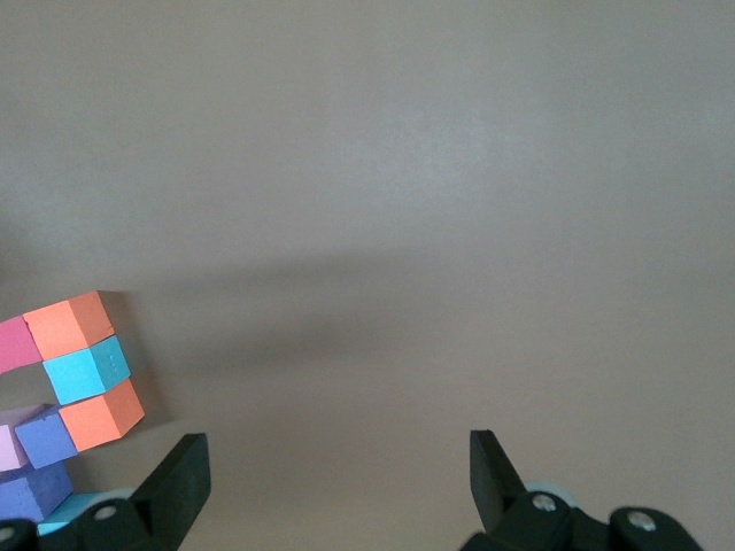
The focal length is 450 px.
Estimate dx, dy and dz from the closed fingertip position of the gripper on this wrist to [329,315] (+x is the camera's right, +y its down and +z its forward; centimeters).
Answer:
(-4.3, -1.0, 42.2)

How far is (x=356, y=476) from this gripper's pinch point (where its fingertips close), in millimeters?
509

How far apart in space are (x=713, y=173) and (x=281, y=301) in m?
0.575

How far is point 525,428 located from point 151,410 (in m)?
0.516

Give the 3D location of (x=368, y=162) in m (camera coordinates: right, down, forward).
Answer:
(-0.003, -0.144, 0.555)

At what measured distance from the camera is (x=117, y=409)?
0.556 metres

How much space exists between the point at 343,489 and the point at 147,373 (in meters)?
0.315

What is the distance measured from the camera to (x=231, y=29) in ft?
1.739

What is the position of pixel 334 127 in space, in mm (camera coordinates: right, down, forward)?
(-44, -185, 548)

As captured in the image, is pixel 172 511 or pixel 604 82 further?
pixel 604 82

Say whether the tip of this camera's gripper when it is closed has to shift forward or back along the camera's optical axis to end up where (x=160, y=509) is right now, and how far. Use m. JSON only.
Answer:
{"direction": "back", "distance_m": 0.048}

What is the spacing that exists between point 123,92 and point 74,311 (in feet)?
0.898

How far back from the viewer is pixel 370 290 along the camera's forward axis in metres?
0.581

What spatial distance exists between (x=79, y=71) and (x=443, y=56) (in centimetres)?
44.4

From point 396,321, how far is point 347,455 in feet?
0.664

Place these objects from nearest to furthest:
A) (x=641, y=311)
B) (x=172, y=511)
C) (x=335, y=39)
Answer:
(x=172, y=511) → (x=335, y=39) → (x=641, y=311)

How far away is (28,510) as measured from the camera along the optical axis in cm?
56.2

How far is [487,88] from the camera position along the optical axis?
0.542 m

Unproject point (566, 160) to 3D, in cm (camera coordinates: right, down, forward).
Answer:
(24.7, -14.7, 55.5)

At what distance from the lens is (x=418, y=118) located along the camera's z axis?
0.547m

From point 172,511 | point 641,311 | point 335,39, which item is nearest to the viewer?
point 172,511

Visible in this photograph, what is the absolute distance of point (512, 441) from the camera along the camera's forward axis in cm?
61.4

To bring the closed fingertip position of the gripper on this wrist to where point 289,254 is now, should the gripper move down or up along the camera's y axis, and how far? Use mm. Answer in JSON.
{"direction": "up", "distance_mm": 89}

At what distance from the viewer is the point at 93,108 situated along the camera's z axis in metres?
0.544

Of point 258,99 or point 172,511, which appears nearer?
point 172,511

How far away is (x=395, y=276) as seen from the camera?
22.74 inches
